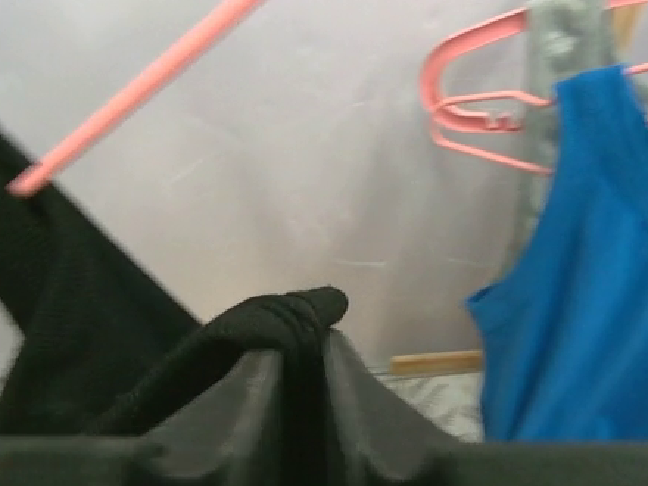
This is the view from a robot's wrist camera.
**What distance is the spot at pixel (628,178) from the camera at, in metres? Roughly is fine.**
The spot at pixel (628,178) sits about 0.37m away.

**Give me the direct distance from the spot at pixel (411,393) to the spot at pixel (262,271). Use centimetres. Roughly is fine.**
Looks like 24cm.

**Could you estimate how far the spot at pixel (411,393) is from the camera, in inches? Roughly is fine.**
Roughly 28in from the viewpoint.

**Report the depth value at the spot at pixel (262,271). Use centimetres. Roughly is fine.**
It's 67cm away.

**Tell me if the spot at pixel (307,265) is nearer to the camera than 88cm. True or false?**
true

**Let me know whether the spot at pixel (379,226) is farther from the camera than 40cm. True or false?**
true

